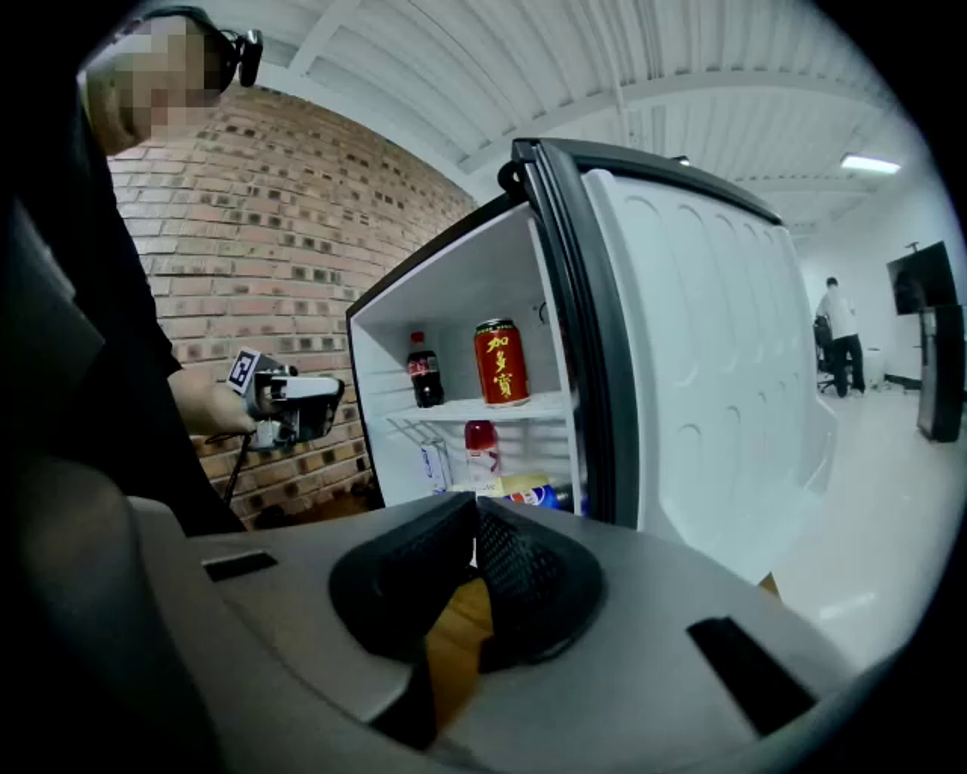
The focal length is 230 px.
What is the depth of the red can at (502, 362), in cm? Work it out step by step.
True size ~ 6.2 cm
Opposite edges: (478, 366), (523, 359)
Size in pixels = sqrt((523 - 478)**2 + (366 - 359)**2) = 46 px
Depth = focal length * true size / size in pixels = 230 * 6.2 / 46 = 31.0 cm
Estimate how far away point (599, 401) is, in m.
0.12
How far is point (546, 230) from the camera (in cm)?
13.0
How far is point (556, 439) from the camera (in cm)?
40.8
